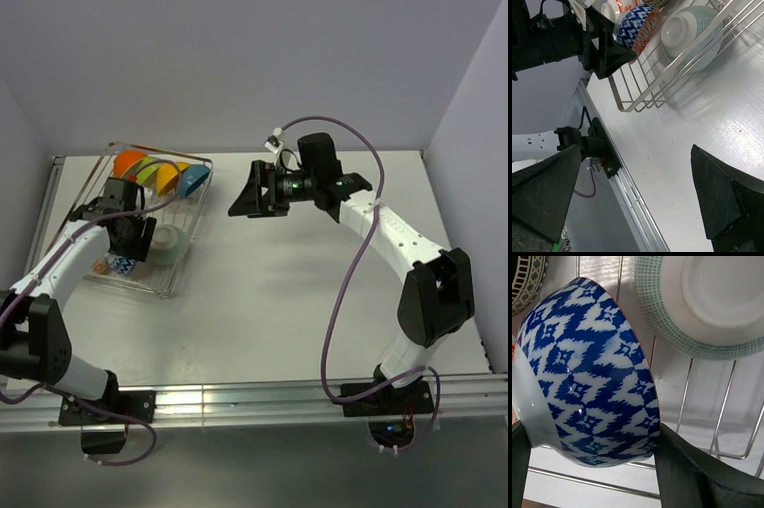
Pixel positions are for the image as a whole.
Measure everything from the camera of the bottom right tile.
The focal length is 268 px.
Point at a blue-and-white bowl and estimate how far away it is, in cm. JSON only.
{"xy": [587, 377], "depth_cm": 11.3}
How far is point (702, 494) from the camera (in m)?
0.072
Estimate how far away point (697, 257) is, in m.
0.121
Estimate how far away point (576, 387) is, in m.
0.115
